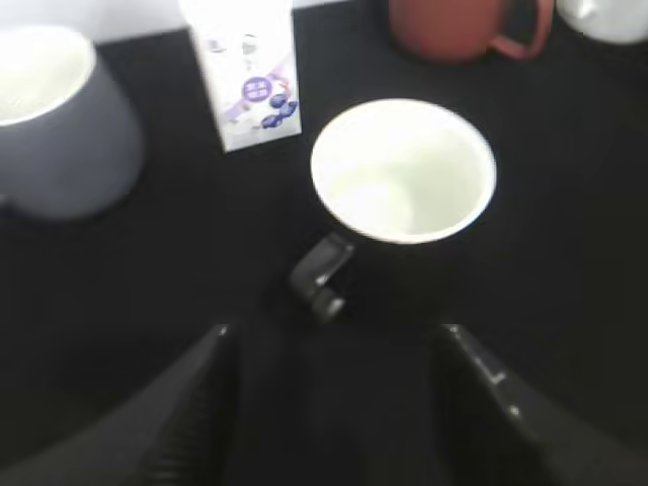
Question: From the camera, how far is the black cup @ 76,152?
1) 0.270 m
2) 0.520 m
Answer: 1

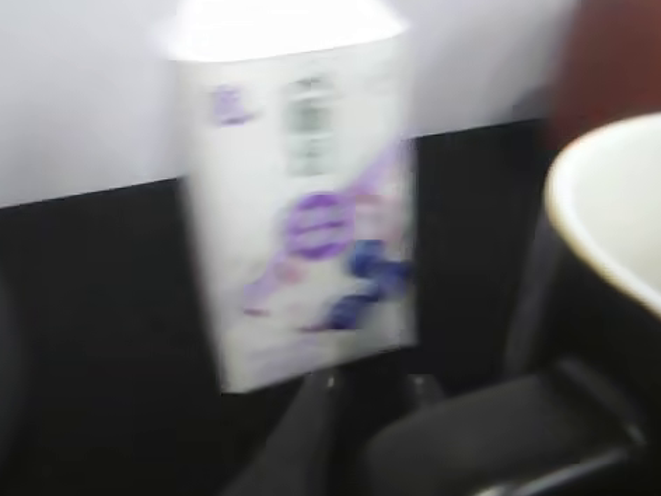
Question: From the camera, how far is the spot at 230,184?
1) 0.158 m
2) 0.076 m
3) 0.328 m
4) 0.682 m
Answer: 1

